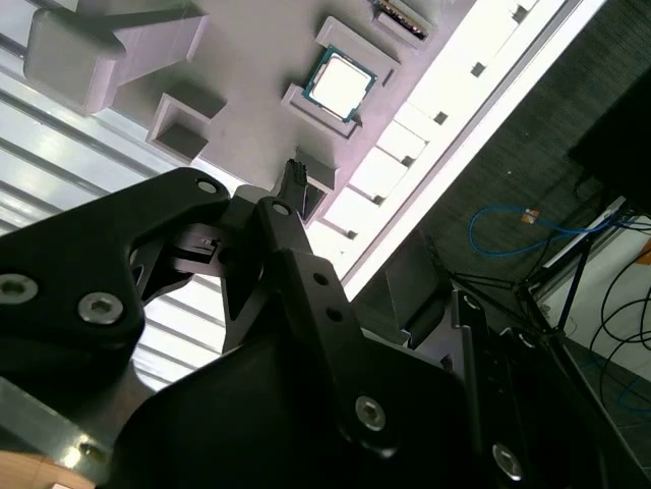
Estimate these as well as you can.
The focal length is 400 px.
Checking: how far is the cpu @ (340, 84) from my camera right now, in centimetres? 26.8 centimetres
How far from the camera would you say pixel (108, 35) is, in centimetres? 15.2 centimetres
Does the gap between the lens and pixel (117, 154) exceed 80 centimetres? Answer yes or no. no
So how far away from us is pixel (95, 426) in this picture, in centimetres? 6.0 centimetres
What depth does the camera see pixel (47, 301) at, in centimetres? 6.2 centimetres
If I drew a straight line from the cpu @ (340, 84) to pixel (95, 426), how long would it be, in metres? 0.251 metres
